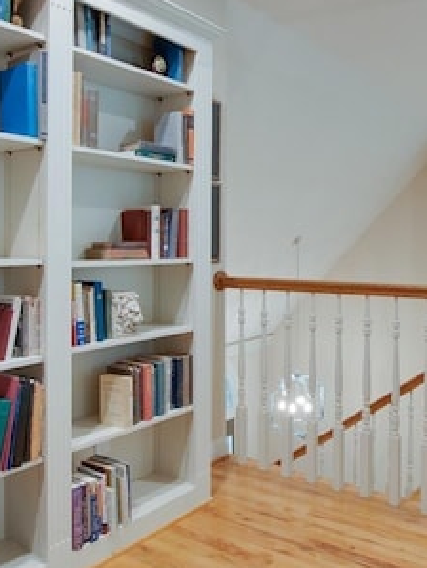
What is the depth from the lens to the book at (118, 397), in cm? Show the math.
Edges: (115, 373), (116, 427)
True size across the view ≈ 22.1 cm
Size in the image = √((116 − 115)² + (427 − 373)²) = 54 px
Focal length ≈ 570 px
Depth = focal length × true size ÷ size in the image = 570 × 22.1 ÷ 54 = 233.3 cm
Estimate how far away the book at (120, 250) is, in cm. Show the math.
Edges: (84, 251), (148, 250)
True size across the view ≈ 26.4 cm
Size in the image = √((148 − 84)² + (251 − 250)²) = 64 px
Depth = focal length × true size ÷ size in the image = 570 × 26.4 ÷ 64 = 235.1 cm
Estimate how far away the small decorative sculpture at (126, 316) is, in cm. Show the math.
Edges: (126, 290), (126, 335)
True size across the view ≈ 18.3 cm
Size in the image = 335 − 290 = 45 px
Depth = focal length × true size ÷ size in the image = 570 × 18.3 ÷ 45 = 231.8 cm
